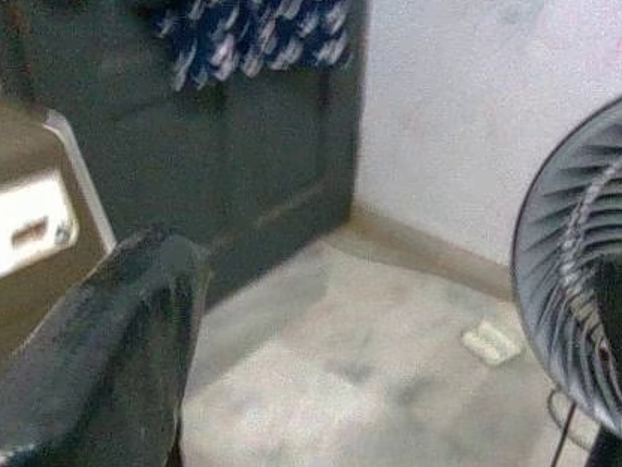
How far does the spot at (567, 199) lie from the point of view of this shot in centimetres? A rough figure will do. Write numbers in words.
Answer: Thirty-nine centimetres.
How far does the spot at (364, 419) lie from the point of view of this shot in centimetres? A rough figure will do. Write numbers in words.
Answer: One hundred eleven centimetres.
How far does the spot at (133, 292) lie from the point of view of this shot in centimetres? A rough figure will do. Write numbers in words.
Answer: Eight centimetres.
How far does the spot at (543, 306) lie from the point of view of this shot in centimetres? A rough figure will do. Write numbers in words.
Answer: Forty-three centimetres.
